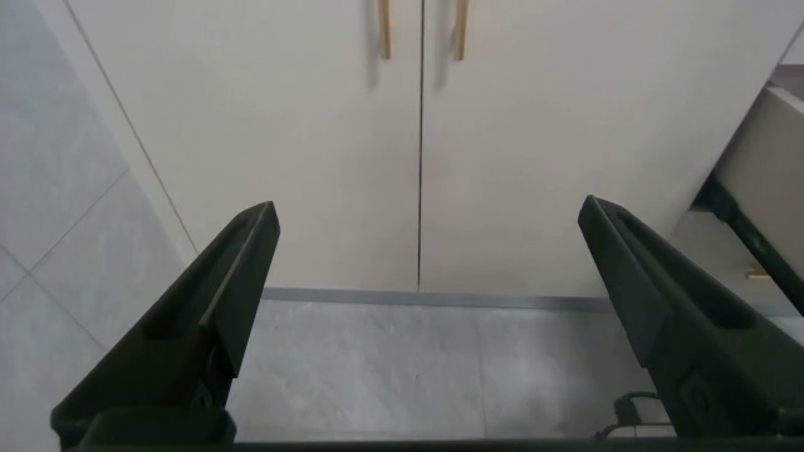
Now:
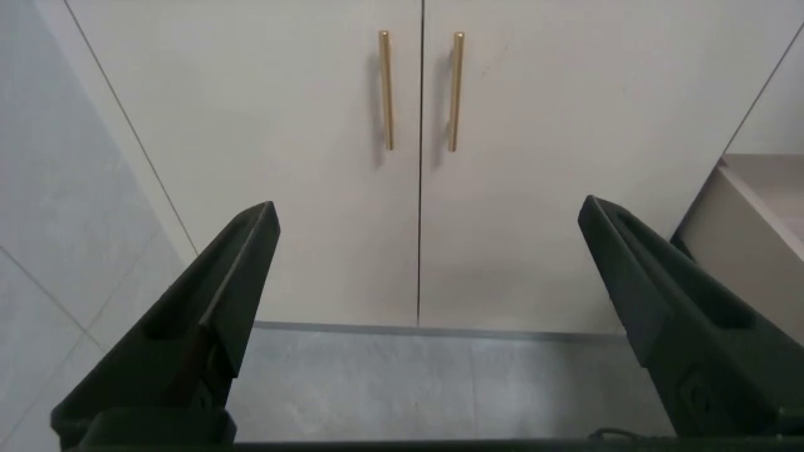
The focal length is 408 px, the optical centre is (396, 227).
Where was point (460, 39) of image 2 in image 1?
out of view
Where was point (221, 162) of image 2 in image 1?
[194, 86]
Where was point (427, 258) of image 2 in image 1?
[429, 206]
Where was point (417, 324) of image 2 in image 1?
[417, 290]
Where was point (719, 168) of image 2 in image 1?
[767, 90]
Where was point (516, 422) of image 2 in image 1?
[527, 395]
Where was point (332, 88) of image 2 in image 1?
out of view
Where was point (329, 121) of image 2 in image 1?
[316, 28]
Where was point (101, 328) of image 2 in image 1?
[53, 274]
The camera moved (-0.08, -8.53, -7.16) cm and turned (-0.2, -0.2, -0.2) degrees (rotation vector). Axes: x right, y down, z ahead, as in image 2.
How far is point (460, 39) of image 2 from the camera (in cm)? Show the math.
Same point in image 1: out of view, so can't triangulate
Estimated depth ~ 41.9 cm
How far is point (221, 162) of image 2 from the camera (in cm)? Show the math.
Same point in image 1: (194, 86)
Lens distortion: small
Without the rotation = (194, 86) rotated by (0.2, 0.2, 0.2) degrees = (196, 84)
Shift in y = 84 - 162 = -78 px
Pixels from centre = 84 - 227 = -143 px
Depth = (focal length * move down - pixels from centre * move ahead) / shift = (408 * (-8.53) - (-143) * (-7.16)) / (-78) = (-3480.24 - 1023.88) / (-78) = -4504.12 / (-78) = 57.7 cm
